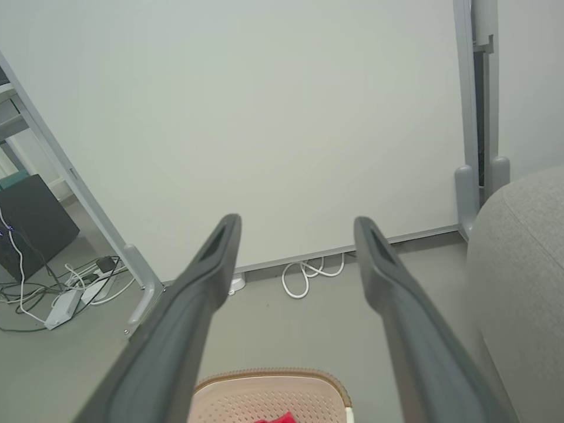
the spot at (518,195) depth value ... 346 millimetres
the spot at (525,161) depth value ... 611 millimetres
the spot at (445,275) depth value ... 693 millimetres
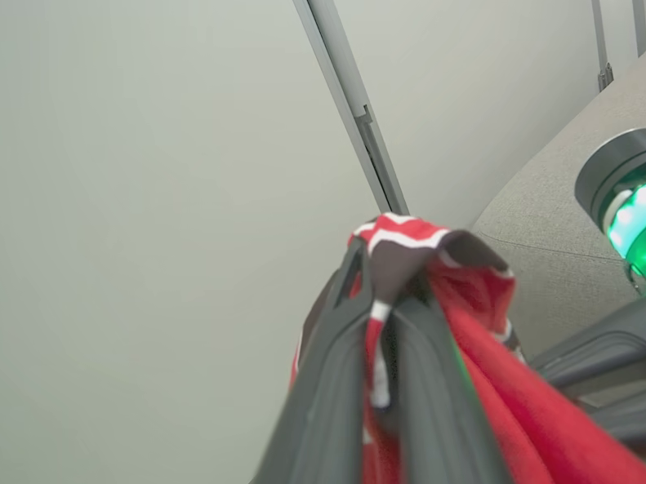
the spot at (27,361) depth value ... 509 millimetres
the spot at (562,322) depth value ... 426 millimetres
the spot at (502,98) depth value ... 945 millimetres
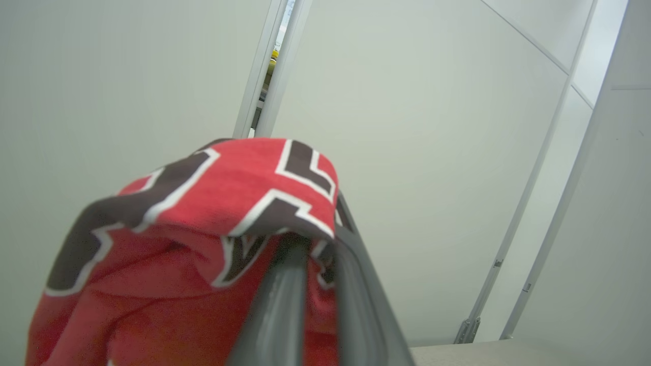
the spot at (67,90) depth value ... 405 millimetres
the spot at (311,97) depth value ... 575 millimetres
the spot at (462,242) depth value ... 901 millimetres
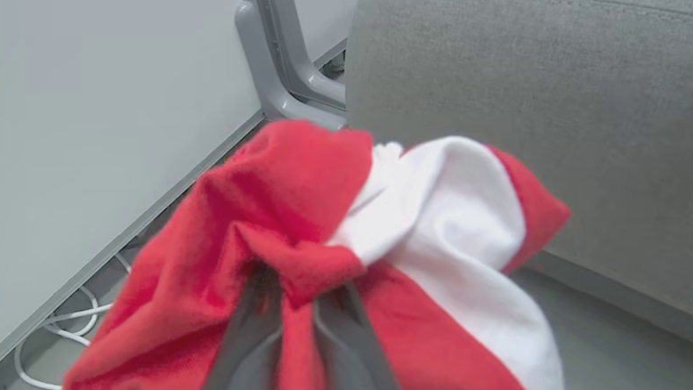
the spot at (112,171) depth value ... 527 millimetres
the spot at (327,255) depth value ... 80 millimetres
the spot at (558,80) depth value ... 322 millimetres
